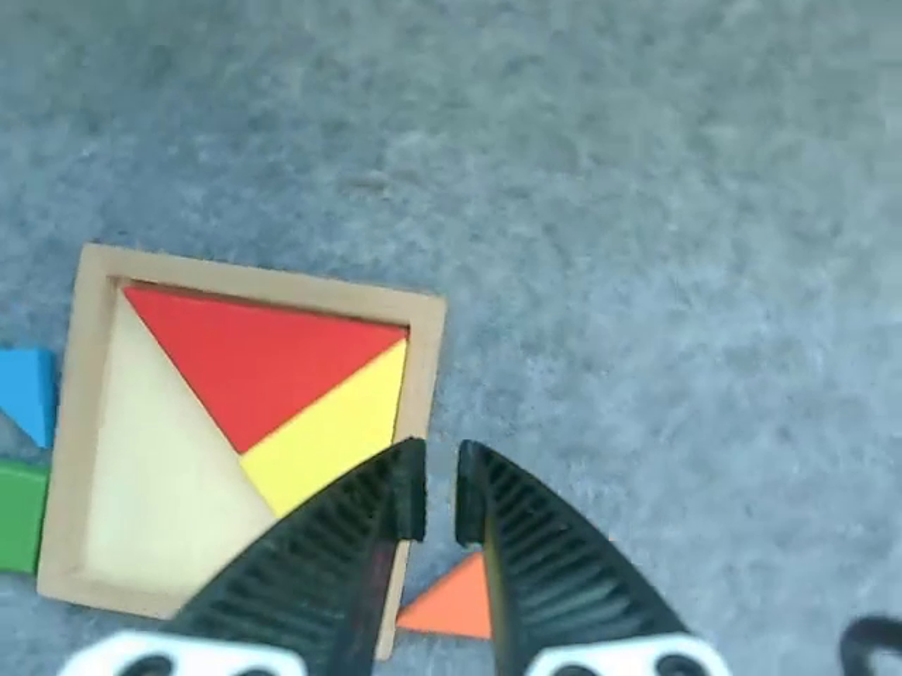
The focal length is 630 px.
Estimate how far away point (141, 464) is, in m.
0.22
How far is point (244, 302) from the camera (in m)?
0.21
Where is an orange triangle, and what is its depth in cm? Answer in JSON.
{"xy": [453, 606], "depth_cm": 20.3}
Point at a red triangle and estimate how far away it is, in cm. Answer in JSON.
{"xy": [255, 362], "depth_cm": 20.6}
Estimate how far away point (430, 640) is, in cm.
21.3
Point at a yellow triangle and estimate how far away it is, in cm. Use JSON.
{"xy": [343, 428], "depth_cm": 20.4}
